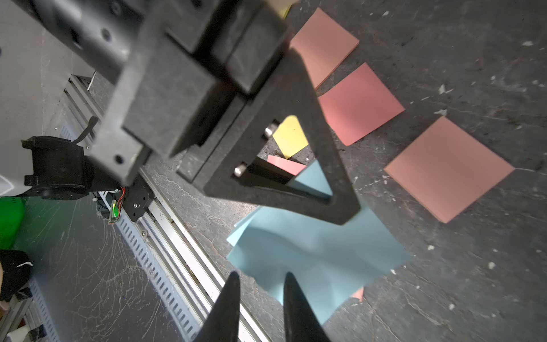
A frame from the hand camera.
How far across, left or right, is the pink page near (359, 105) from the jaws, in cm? right by 12.2
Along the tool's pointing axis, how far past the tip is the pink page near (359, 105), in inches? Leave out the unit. 7.7
